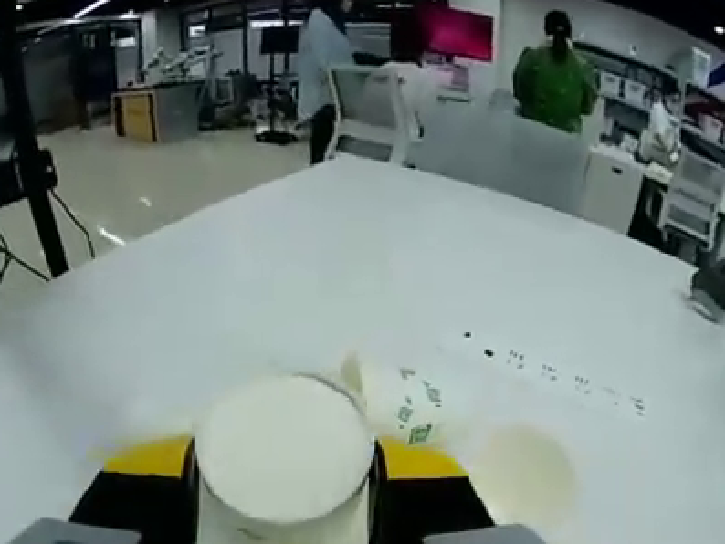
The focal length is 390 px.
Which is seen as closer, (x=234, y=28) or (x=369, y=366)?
(x=369, y=366)

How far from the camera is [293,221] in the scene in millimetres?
623

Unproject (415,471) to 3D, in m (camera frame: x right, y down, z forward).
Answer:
(0.017, 0.054, 0.095)

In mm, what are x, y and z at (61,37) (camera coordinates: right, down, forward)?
(-4204, -3504, 3510)

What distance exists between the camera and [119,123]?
3.922 meters

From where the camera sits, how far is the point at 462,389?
13.65 inches

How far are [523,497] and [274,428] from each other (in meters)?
0.255

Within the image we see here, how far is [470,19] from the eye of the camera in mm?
2162

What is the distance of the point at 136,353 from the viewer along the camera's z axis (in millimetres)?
323

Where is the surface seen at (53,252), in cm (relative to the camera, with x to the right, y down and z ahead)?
(-47.6, -2.6, 45.7)

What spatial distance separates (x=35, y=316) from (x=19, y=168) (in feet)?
0.763

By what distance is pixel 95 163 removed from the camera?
10.325 ft

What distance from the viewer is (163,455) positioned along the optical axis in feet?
0.290

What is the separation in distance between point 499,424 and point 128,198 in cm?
287.0

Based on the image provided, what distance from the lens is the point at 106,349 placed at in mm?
317

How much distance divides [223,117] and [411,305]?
477.1cm

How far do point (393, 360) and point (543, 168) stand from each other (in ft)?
2.295

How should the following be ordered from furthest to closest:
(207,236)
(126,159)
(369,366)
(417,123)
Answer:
(126,159) → (417,123) → (207,236) → (369,366)

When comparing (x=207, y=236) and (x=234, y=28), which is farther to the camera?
(x=234, y=28)

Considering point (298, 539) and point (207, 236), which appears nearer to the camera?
point (298, 539)

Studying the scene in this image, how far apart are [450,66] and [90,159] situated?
12.118ft

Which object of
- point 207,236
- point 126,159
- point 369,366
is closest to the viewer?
point 369,366

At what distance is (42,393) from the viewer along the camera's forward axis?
249mm
